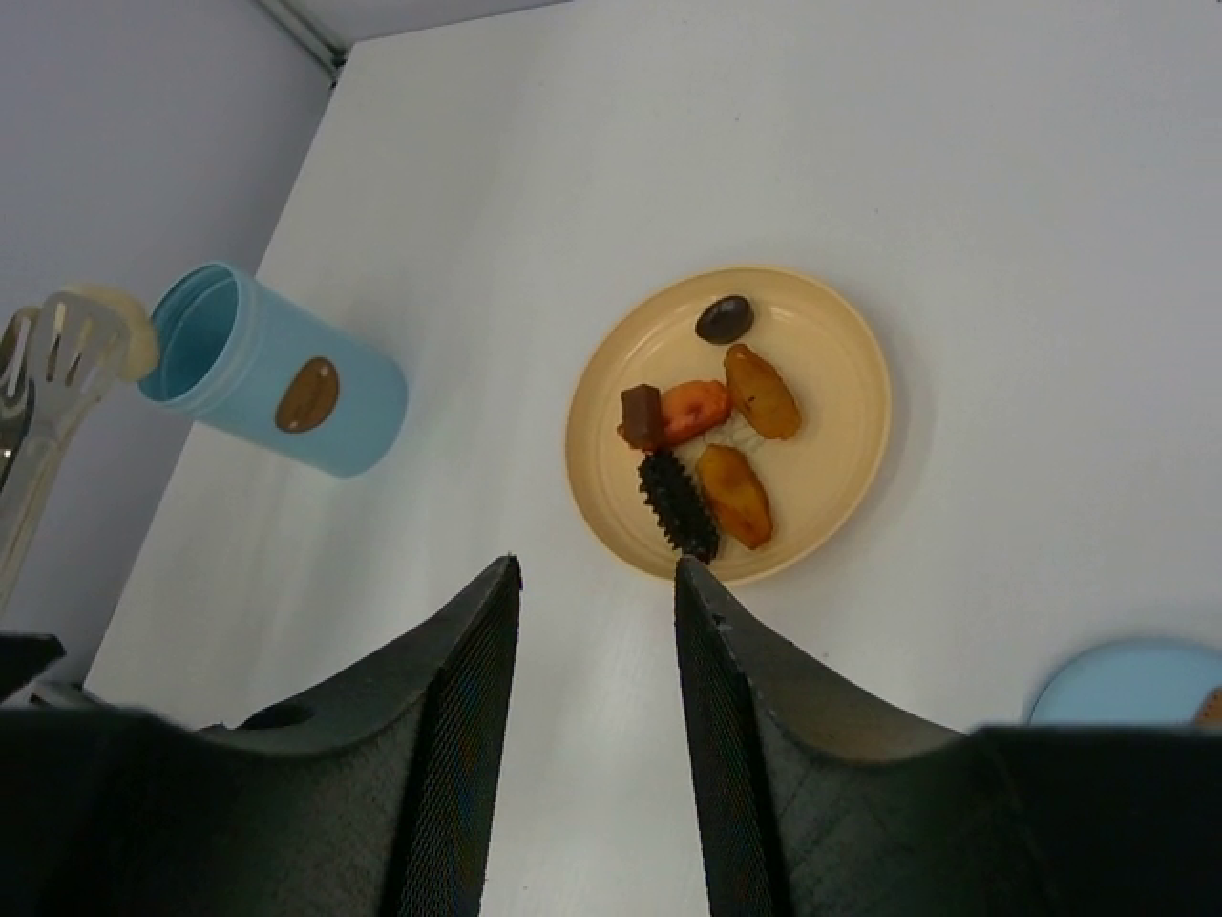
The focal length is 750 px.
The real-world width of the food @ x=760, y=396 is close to three centimetres.
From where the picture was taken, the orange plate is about forty-four centimetres away.
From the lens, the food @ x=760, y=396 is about forty-two centimetres away.
